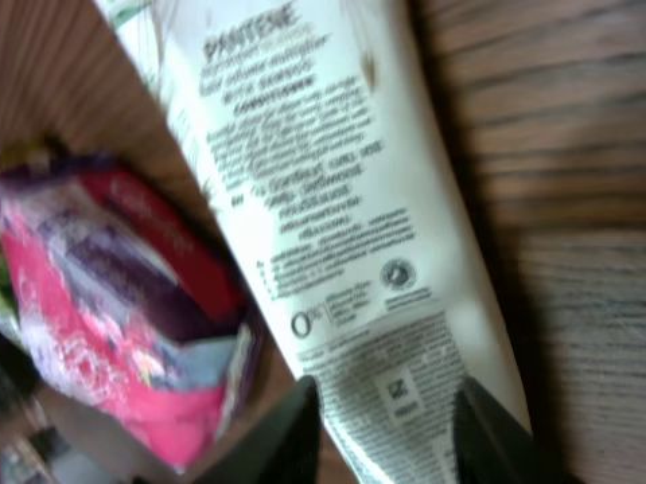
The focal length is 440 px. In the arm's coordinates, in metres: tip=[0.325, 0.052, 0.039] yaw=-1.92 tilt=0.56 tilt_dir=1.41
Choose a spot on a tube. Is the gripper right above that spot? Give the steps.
Tube: at (283, 79)
Going straight down, the gripper lands at: (406, 370)
Offset right in the picture ≈ -0.036 m
Offset up in the picture ≈ 0.060 m
Picture right, in the arm's axes = (cos(yaw), sin(yaw)) = (cos(-1.92), sin(-1.92)) = (-0.342, -0.940)
Picture up, in the arm's axes = (-sin(yaw), cos(yaw)) = (0.940, -0.342)
Move = offset right × picture right + offset up × picture up = -0.036 × (-0.342, -0.940) + 0.060 × (0.940, -0.342) = (0.069, 0.013) m
New position = tip + move = (0.325, 0.052) + (0.069, 0.013) = (0.394, 0.065) m
Length of the move = √(0.069² + 0.013²) = 0.070 m
Lined up (within 0.02 m)? 0.070 ≥ 0.02, so no
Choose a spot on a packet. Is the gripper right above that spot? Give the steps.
Packet: at (139, 328)
Going straight down, the gripper lands at: (406, 370)
Offset right in the picture ≈ -0.108 m
Offset up in the picture ≈ -0.032 m (measured in the arm's xy plane; from this camera angle, the point appears above the landing spot)
Picture right, in the arm's axes = (cos(yaw), sin(yaw)) = (cos(-1.92), sin(-1.92)) = (-0.342, -0.940)
Picture up, in the arm's axes = (-sin(yaw), cos(yaw)) = (0.940, -0.342)
Move = offset right × picture right + offset up × picture up = -0.108 × (-0.342, -0.940) + (-0.032) × (0.940, -0.342) = (0.007, 0.112) m
New position = tip + move = (0.325, 0.052) + (0.007, 0.112) = (0.332, 0.164) m
Length of the move = √(0.007² + 0.112²) = 0.112 m
Lined up (within 0.02 m)? 0.112 ≥ 0.02, so no
